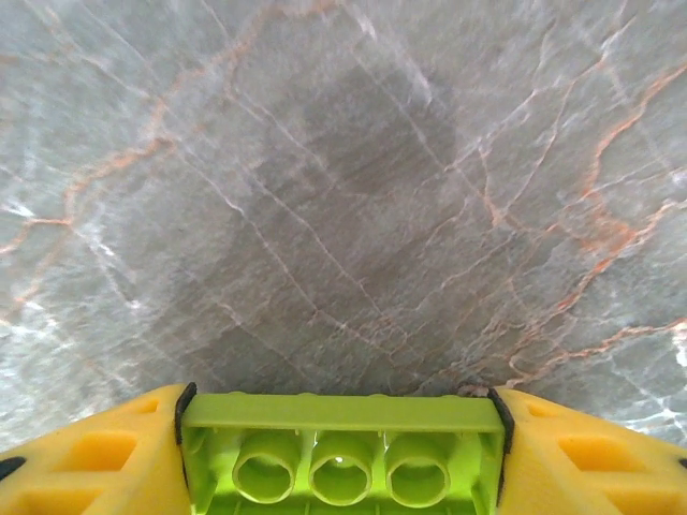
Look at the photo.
The depth of the spot at 601,294 is 4 inches.
Along the camera's viewing axis, the spot at 113,79 is 3 inches out.
The depth of the spot at 556,17 is 3 inches.
Measured from the camera, the spot at 563,288 is 4 inches away.
